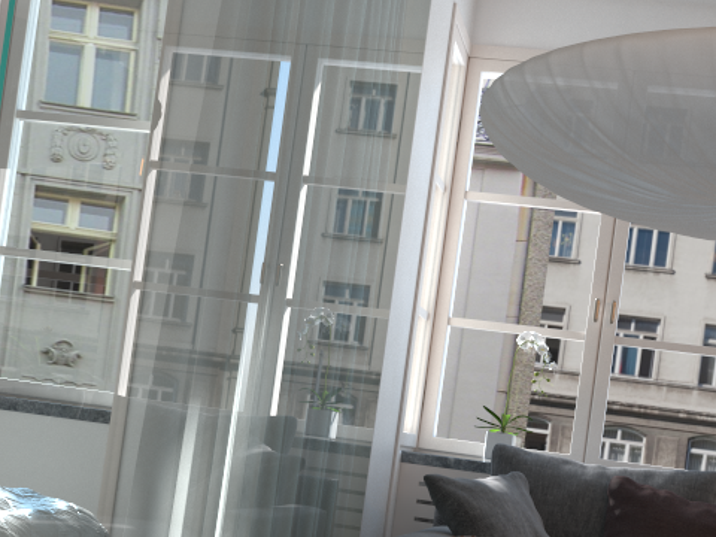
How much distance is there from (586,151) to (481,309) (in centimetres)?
6072

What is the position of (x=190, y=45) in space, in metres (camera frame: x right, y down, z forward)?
(-0.30, -0.40, 2.45)

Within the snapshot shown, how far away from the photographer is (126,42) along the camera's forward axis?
85.3 inches

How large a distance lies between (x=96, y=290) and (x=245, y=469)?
1020 millimetres

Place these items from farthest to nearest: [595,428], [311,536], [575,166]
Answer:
[595,428] > [311,536] > [575,166]

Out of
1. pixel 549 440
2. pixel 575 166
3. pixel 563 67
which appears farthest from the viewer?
pixel 549 440

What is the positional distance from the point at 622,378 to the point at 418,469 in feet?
187

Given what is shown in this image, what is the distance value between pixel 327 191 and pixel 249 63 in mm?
789

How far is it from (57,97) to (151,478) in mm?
809

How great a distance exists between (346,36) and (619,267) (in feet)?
7.17

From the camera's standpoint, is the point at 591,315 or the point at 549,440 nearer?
the point at 591,315

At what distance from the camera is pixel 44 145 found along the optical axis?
1.91 metres

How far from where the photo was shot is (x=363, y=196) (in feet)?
13.0

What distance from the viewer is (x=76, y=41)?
199cm

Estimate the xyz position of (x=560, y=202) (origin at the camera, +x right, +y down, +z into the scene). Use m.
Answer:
(0.83, -0.27, 5.48)

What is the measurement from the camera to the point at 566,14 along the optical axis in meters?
5.59

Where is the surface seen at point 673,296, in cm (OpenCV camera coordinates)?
(1446, 127, 6028)

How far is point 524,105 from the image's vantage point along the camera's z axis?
2812 mm

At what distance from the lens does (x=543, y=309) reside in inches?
2480

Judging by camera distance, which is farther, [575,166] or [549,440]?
[549,440]

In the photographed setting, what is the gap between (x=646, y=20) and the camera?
552 cm

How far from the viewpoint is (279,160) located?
3.08m

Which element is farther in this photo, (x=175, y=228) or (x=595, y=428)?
(x=595, y=428)
